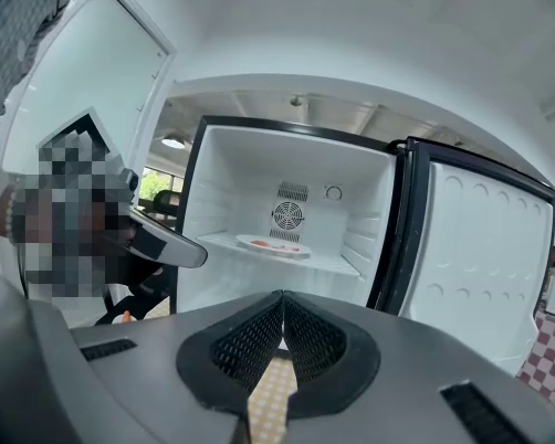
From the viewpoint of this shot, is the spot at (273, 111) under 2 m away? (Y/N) N
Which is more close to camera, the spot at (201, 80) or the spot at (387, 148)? The spot at (387, 148)
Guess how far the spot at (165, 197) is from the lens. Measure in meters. 1.03 m
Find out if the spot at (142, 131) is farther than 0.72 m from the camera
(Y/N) Y
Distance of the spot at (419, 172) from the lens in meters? 0.20 m
